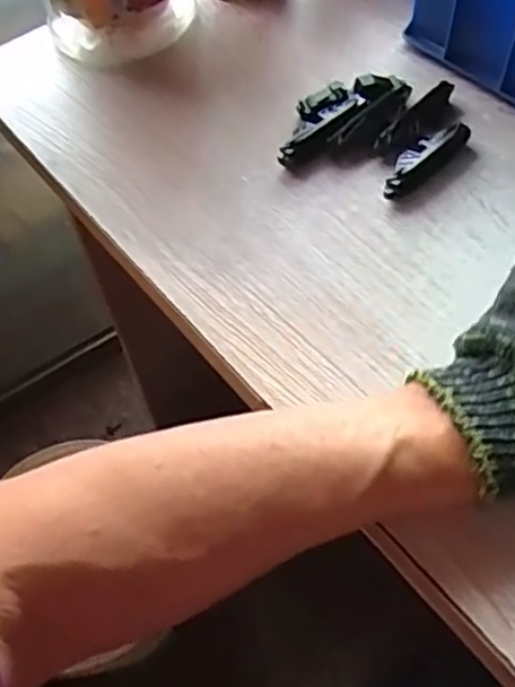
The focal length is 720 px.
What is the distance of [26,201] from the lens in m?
1.279

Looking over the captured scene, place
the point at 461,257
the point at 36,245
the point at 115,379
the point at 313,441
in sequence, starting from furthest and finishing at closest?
1. the point at 36,245
2. the point at 115,379
3. the point at 461,257
4. the point at 313,441

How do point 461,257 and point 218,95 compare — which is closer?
point 461,257

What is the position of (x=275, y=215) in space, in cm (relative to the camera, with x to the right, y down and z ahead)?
(1.2, -8.3, 45.9)

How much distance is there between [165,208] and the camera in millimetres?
468

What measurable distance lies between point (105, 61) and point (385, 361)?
1.064 feet

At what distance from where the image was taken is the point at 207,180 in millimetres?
484

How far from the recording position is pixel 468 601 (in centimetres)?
33.7

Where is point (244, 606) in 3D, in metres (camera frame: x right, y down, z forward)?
(-0.016, 0.341, 0.960)

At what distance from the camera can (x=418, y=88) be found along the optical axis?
0.498m

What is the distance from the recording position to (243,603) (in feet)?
3.140

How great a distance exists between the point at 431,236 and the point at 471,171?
6.4 cm

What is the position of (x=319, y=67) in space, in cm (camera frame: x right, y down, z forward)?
(4.7, -21.1, 53.3)

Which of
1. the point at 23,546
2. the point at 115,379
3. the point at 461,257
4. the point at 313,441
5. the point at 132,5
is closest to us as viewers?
the point at 23,546

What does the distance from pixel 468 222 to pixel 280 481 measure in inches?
9.15

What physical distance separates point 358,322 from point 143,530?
0.605 feet

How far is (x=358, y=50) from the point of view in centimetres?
54.6

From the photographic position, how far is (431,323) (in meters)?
0.413

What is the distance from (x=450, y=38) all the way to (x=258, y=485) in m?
0.362

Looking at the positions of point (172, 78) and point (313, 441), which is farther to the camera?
point (172, 78)

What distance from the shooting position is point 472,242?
44.2 cm

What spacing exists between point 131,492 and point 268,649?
751 millimetres
